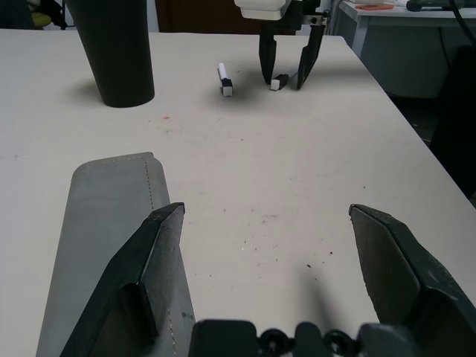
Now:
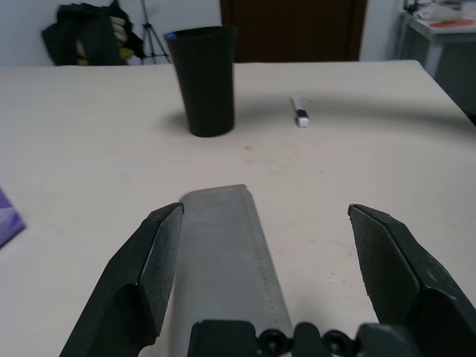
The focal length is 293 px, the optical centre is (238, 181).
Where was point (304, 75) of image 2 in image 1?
[234, 46]
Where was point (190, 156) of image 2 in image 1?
[99, 128]
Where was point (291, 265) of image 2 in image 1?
[201, 238]
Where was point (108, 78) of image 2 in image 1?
[7, 42]
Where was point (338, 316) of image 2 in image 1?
[248, 288]
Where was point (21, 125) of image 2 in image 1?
out of view
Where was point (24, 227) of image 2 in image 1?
out of view
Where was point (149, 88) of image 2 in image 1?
[59, 55]
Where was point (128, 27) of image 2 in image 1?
out of view
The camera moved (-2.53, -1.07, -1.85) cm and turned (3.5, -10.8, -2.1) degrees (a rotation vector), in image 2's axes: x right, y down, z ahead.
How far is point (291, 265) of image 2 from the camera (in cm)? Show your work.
In image 1: (201, 238)
Lens distortion: small
Without the rotation = (201, 238) rotated by (-3.5, 10.8, 2.1) degrees = (254, 256)
Parallax in x = 254 - 291 = -37 px
Pixels from centre = 254 - 238 = 16 px
Depth = (focal length * move right - pixels from centre * move ahead) / parallax = (293 * (-2.53) - 16 * (-1.85)) / (-37) = (-741.29 - (-29.6)) / (-37) = -711.69 / (-37) = 19.2 cm
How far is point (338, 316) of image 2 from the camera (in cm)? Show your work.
In image 1: (248, 288)
Lens distortion: small
Without the rotation = (248, 288) rotated by (-3.5, 10.8, 2.1) degrees = (301, 313)
Parallax in x = 301 - 338 = -37 px
Pixels from centre = 301 - 238 = 63 px
Depth = (focal length * move right - pixels from centre * move ahead) / parallax = (293 * (-2.53) - 63 * (-1.85)) / (-37) = (-741.29 - (-116.55)) / (-37) = -624.74 / (-37) = 16.9 cm
